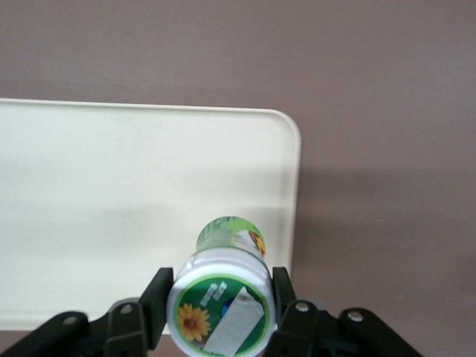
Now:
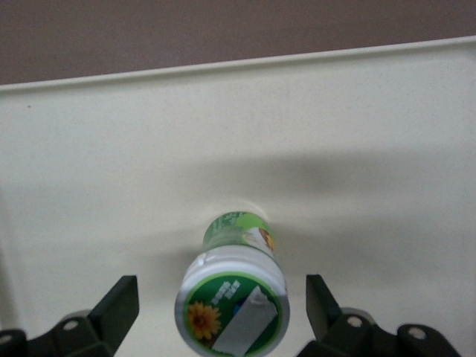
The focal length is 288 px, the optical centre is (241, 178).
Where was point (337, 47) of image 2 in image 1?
[196, 101]
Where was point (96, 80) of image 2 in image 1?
[37, 101]
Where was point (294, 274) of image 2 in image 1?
[161, 243]
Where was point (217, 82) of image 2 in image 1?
[117, 113]
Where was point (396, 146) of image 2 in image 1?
[229, 168]
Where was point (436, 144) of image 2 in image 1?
[255, 170]
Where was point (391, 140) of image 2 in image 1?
[227, 164]
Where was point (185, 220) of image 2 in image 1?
[90, 199]
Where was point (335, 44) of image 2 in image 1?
[194, 99]
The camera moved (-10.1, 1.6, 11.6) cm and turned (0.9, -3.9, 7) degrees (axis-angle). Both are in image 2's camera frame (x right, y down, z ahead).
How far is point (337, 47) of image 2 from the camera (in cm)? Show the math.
Match in image 1: (196, 101)
Lens distortion: small
Corrected for the turn = (196, 101) rotated by (-0.9, 3.9, -7) degrees = (207, 111)
Parallax in x = 207 - 337 = -130 px
Pixels from centre = 207 - 241 = -34 px
Depth = (focal length · move right - pixels from centre · move ahead) / parallax = (288 · (-10.1) - (-34) · 11.6) / (-130) = (-2908.8 - (-394.4)) / (-130) = -2514.4 / (-130) = 19.3 cm
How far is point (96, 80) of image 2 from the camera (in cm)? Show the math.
Match in image 1: (37, 101)
Lens distortion: small
Corrected for the turn = (37, 101) rotated by (-0.9, 3.9, -7) degrees = (59, 132)
Parallax in y = 132 - 80 = 52 px
Pixels from centre = 132 - 178 = -46 px
Depth = (focal length · move down - pixels from centre · move ahead) / parallax = (288 · 1.6 - (-46) · 11.6) / 52 = (460.8 - (-533.6)) / 52 = 994.4 / 52 = 19.1 cm
